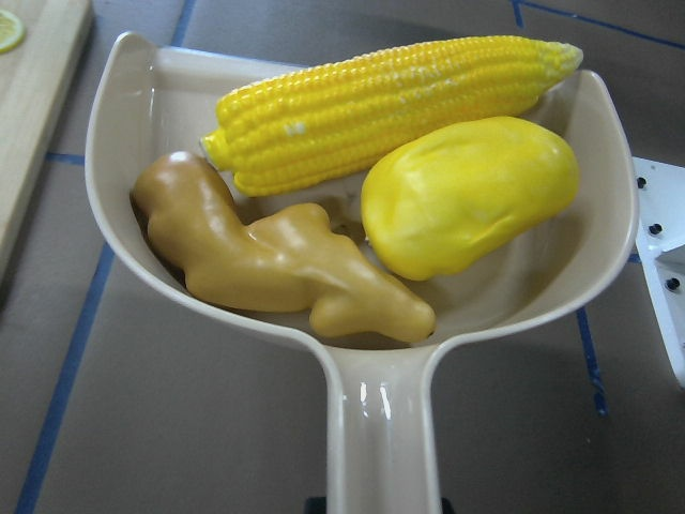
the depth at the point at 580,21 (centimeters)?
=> Its depth is about 68.2 cm.
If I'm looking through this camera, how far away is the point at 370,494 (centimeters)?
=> It's 13.1 cm away.
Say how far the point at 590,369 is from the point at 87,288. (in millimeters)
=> I'd say 398 mm.
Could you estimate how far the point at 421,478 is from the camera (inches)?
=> Roughly 5.1 in.
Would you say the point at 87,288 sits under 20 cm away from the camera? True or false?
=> false
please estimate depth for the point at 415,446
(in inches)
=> Looks like 5.3 in.
